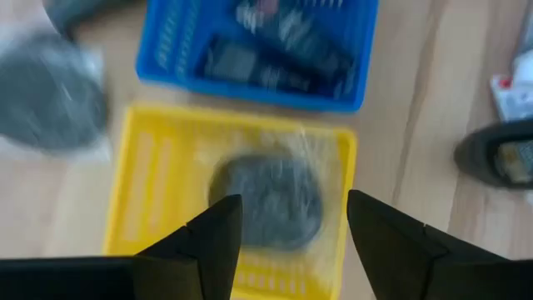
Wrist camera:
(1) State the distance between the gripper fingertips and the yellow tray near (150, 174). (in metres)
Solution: 0.134 metres
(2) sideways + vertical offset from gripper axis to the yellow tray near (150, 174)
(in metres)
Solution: 0.099 metres to the left / 0.029 metres down
